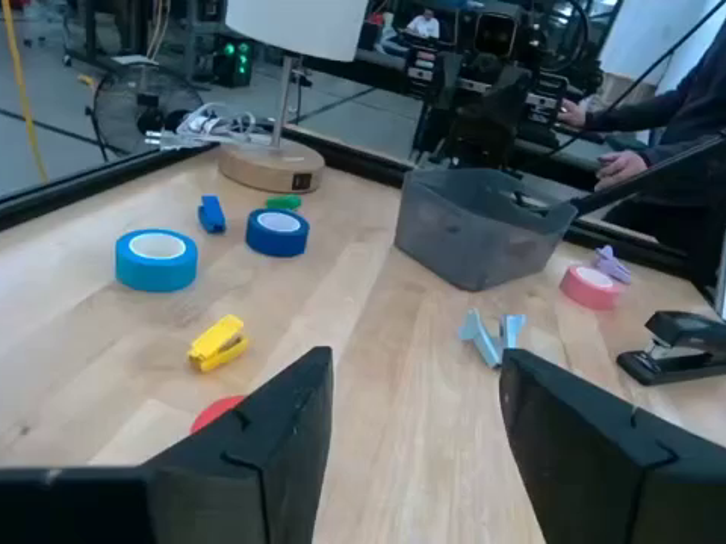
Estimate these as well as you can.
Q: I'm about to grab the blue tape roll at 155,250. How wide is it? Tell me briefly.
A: Looks like 0.057 metres.
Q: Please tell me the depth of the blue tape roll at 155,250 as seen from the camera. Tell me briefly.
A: 0.396 metres from the camera.
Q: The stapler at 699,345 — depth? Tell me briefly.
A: Approximately 0.444 metres.
